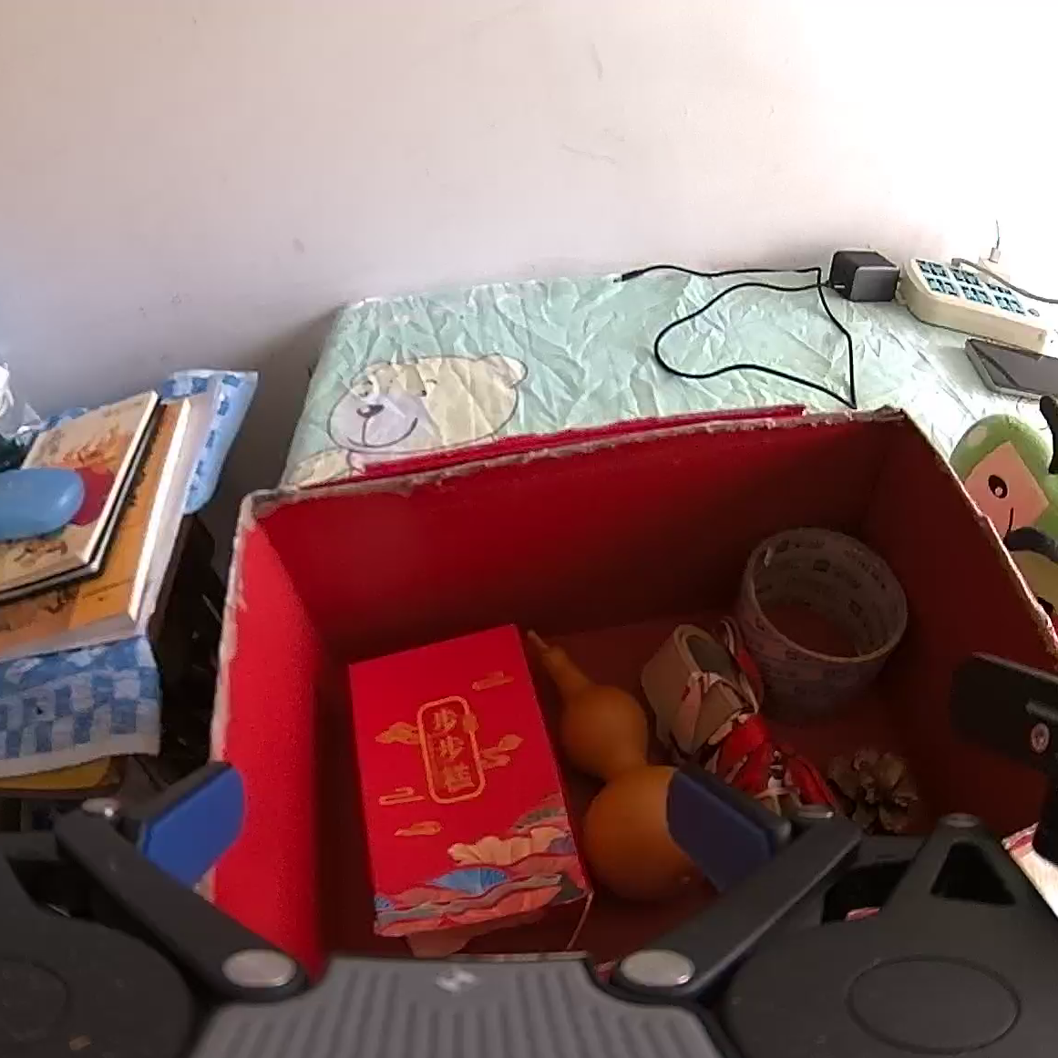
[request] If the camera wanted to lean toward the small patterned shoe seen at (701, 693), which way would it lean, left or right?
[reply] Right
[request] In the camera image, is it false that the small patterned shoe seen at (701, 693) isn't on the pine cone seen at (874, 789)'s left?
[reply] Yes
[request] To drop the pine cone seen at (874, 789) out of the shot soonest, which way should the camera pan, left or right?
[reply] Left
